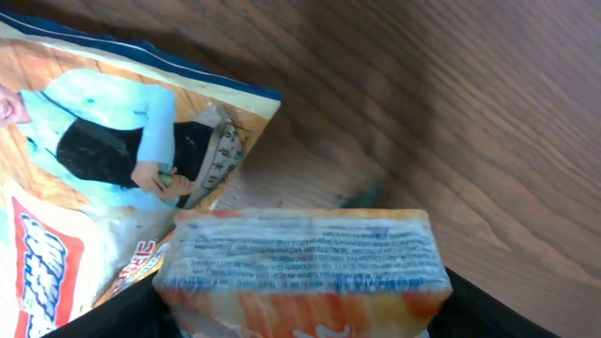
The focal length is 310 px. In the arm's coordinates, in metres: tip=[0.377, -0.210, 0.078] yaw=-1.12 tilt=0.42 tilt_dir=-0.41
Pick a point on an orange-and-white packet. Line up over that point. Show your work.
Orange-and-white packet: at (300, 258)
Going straight down, the gripper lands at: (300, 277)
Offset right in the image ≈ -0.006 m
Offset up in the image ≈ 0.015 m
Image right, in the arm's axes = (cos(yaw), sin(yaw)) = (cos(-1.12), sin(-1.12)) = (0.436, -0.900)
Image up, in the arm's axes = (-sin(yaw), cos(yaw)) = (0.900, 0.436)
Move = offset right × image right + offset up × image up = -0.006 × (0.436, -0.900) + 0.015 × (0.900, 0.436) = (0.011, 0.012) m
Goal = tip + move = (0.377, -0.210) + (0.011, 0.012) = (0.388, -0.198) m
Distance to move = √(0.011² + 0.012²) = 0.016 m
Already lined up (within 0.02 m)? 0.016 < 0.02, so yes
